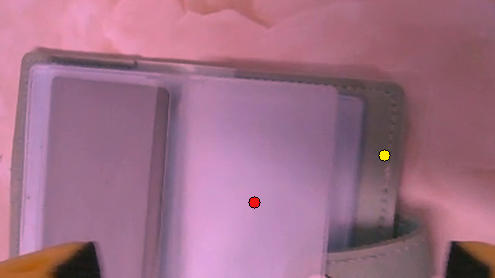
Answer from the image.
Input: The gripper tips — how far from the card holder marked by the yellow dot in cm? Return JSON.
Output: {"value_cm": 6.5}
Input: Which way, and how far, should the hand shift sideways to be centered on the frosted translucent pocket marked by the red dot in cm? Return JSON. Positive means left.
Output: {"left_cm": 0.6}
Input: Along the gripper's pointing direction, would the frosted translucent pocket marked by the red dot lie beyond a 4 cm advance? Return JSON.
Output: {"value": true}
